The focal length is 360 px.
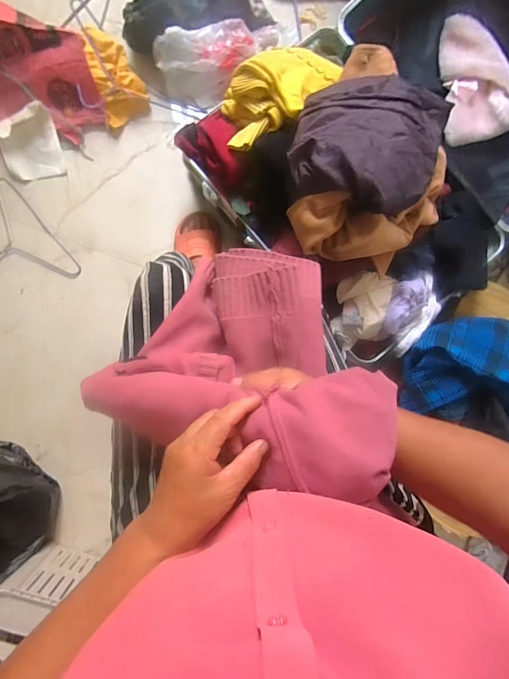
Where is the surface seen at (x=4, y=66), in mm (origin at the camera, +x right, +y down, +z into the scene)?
(-559, -611, 805)

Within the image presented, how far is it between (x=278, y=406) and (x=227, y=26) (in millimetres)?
944

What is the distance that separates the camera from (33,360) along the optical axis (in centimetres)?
86.2

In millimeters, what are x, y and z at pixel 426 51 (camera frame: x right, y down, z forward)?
(428, -715, 895)

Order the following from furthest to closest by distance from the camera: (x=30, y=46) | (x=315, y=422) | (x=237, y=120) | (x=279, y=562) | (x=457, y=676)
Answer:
(x=30, y=46) > (x=237, y=120) > (x=315, y=422) > (x=279, y=562) > (x=457, y=676)

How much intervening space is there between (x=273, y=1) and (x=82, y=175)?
68.9 cm

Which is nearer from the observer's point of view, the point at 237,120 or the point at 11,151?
the point at 237,120

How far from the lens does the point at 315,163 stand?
0.57 metres

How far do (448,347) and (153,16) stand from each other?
3.096ft

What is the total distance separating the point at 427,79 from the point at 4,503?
4.405ft

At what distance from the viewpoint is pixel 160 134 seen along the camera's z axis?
894 mm

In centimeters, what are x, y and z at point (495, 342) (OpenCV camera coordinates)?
(44.9, 0.5, 67.1)

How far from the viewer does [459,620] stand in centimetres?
19.7

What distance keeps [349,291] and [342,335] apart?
0.09 meters

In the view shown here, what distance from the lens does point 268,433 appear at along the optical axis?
31.2cm

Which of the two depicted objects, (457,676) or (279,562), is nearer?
(457,676)

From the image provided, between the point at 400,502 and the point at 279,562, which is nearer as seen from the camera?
the point at 279,562

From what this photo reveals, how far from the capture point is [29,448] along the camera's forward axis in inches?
33.64

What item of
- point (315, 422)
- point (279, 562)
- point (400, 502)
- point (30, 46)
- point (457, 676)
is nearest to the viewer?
point (457, 676)

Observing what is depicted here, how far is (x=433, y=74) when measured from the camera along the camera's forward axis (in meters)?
0.90

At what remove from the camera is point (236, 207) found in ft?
2.39

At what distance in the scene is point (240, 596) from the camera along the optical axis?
235 mm

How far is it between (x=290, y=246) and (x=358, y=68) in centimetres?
32.8
